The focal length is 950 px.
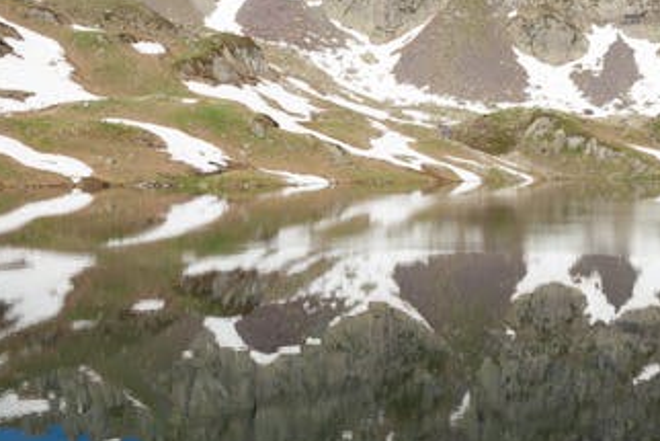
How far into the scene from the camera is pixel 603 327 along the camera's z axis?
150ft

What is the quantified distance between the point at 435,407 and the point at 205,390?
8340mm

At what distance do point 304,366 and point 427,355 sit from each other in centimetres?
542

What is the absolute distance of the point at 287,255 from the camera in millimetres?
71197

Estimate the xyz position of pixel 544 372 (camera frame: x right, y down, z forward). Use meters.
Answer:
(8.28, 5.87, 37.30)

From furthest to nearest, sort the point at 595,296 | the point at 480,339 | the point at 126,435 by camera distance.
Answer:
the point at 595,296, the point at 480,339, the point at 126,435

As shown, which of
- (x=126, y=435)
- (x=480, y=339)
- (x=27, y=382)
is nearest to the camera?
(x=126, y=435)

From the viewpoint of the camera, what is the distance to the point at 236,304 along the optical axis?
51.2 m

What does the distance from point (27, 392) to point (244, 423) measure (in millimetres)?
8788

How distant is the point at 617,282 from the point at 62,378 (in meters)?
36.4

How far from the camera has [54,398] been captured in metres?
33.5

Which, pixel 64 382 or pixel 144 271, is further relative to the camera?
pixel 144 271

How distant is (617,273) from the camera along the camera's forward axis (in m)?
62.6

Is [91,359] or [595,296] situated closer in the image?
[91,359]

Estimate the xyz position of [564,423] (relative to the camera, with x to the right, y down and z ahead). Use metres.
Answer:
(7.42, 6.42, 30.57)

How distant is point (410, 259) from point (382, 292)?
14149mm

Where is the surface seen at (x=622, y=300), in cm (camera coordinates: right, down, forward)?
(1611, 441, 5309)

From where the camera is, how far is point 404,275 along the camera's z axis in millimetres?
61502

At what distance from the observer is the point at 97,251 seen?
71738 mm

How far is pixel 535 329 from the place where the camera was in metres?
45.1

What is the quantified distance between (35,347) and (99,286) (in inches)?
615

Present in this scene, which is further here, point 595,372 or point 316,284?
point 316,284

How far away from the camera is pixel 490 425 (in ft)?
99.7
